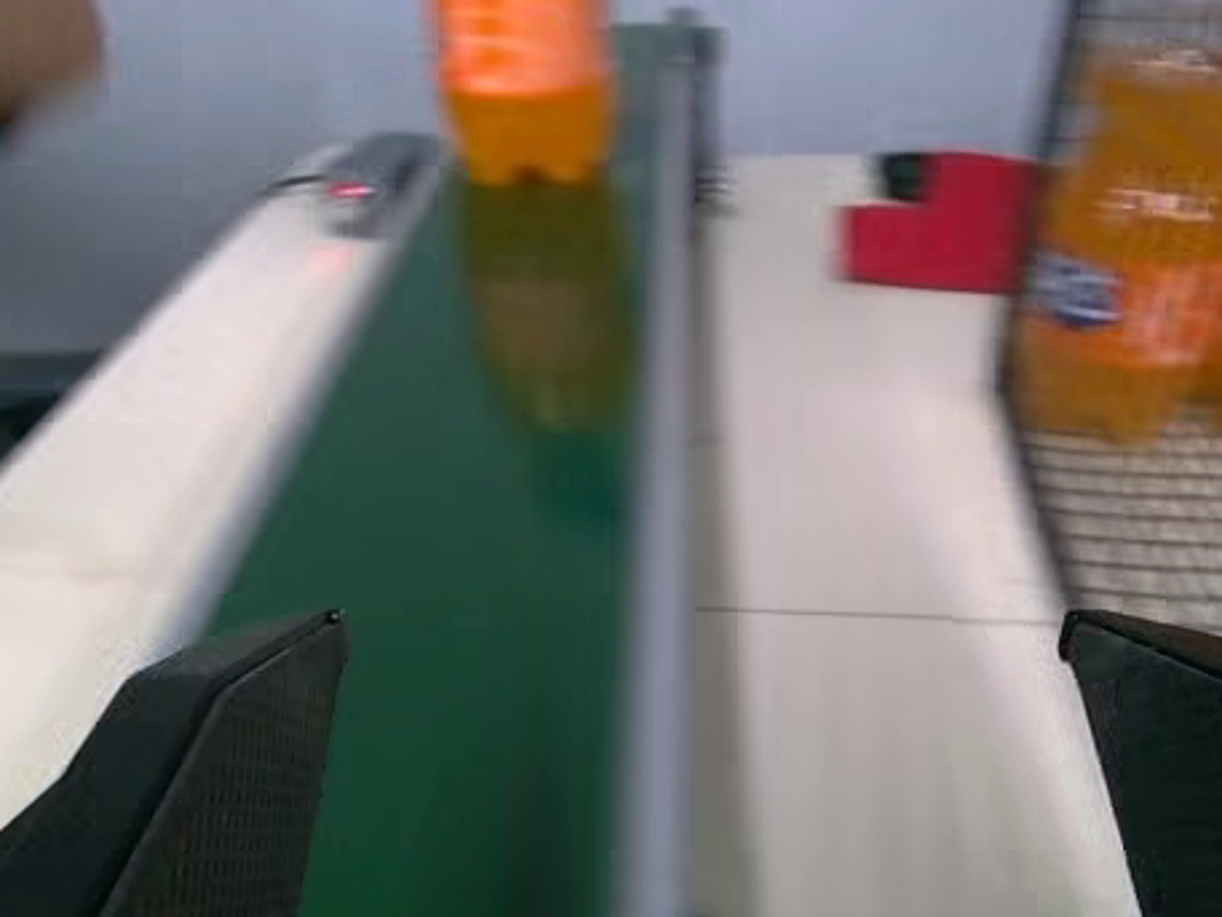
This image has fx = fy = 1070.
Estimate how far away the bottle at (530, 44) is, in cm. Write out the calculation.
Physical size ≈ 6.2 cm
Edge pixels: (441, 49), (609, 40)
Size in the image = √((609 - 441)² + (49 - 40)²) = 168 px
Distance = focal length × physical size / size in the image = 1070 × 6.2 / 168 = 39.5 cm
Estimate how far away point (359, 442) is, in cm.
24.2
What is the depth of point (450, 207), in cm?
36.4
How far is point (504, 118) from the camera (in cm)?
38.3
